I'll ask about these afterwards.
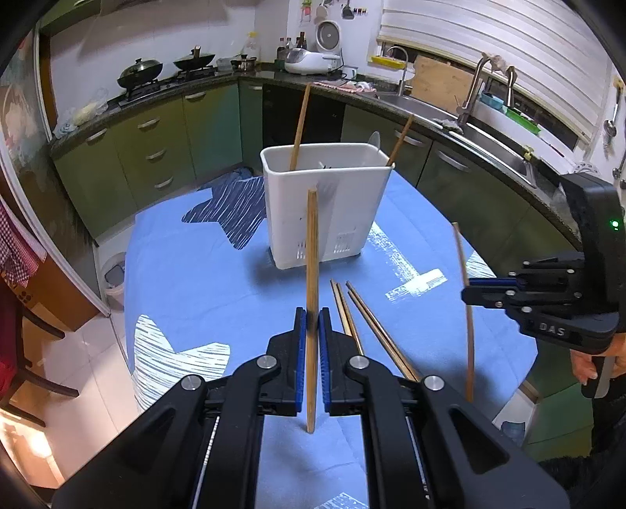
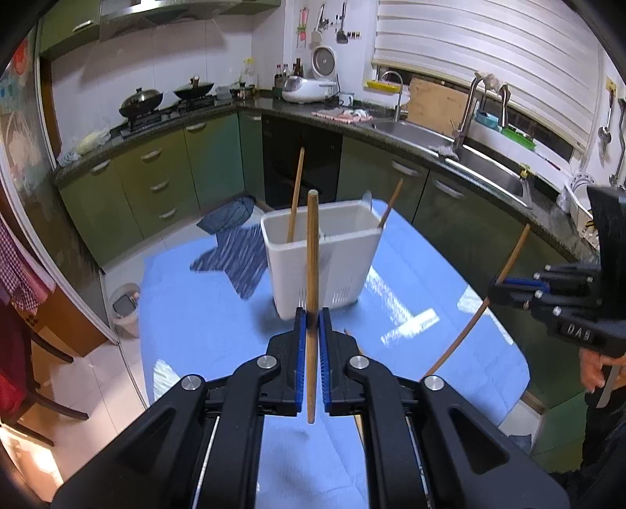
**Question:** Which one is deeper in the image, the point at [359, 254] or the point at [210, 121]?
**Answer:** The point at [210, 121]

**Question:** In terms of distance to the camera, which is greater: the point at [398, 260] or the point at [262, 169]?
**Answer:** The point at [262, 169]

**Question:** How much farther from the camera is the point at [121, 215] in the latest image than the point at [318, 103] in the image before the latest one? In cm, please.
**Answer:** 20.6 cm

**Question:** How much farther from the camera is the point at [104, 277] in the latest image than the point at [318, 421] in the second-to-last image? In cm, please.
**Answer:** 102.1 cm

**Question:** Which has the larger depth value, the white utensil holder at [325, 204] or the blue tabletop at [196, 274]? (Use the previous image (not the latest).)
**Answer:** The blue tabletop

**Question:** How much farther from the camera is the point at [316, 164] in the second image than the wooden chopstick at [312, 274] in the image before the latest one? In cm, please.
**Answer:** 100.7 cm

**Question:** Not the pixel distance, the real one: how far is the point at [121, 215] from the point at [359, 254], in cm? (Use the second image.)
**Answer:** 154.8 cm

